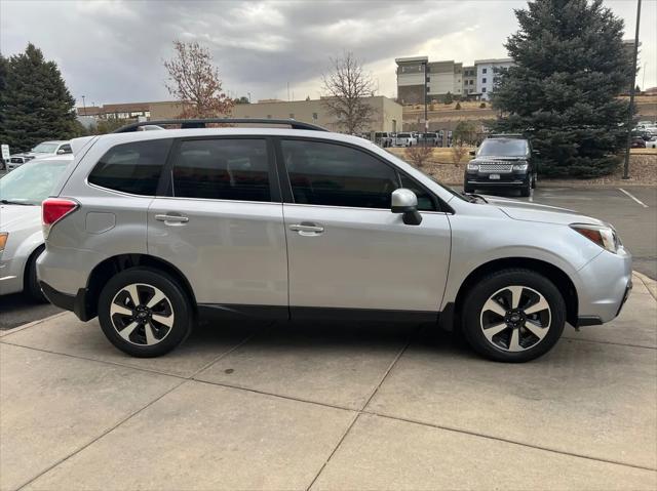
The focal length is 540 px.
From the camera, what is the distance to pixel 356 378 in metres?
3.80

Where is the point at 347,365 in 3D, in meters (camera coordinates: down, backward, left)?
(0.90, -4.03, -0.14)

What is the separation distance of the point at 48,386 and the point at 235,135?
2.27 metres

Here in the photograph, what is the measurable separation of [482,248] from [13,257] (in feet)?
15.1

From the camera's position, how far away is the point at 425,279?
12.9ft

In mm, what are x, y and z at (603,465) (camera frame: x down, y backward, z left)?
(1137, -2775, -1415)

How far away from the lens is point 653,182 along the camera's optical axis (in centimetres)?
1956

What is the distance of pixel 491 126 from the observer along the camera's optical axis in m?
21.5

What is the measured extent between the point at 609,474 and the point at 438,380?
1245 mm

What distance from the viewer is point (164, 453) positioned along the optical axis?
2.93m

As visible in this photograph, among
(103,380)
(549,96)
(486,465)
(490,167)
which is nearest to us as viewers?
(486,465)

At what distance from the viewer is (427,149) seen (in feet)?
81.2

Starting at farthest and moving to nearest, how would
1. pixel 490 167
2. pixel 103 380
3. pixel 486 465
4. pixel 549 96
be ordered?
pixel 549 96, pixel 490 167, pixel 103 380, pixel 486 465

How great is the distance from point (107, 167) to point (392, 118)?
77684mm

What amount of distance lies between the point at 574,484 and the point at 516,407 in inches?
30.2

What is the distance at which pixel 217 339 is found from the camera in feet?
15.3

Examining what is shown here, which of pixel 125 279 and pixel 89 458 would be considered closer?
pixel 89 458

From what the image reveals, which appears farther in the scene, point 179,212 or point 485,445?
point 179,212

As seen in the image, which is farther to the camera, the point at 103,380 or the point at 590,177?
the point at 590,177

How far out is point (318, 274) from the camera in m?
3.98

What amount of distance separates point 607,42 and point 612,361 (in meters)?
19.0

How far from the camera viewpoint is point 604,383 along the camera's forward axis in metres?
3.71

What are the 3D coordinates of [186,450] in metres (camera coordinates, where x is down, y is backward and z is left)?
(1.13, -2.96, 0.78)
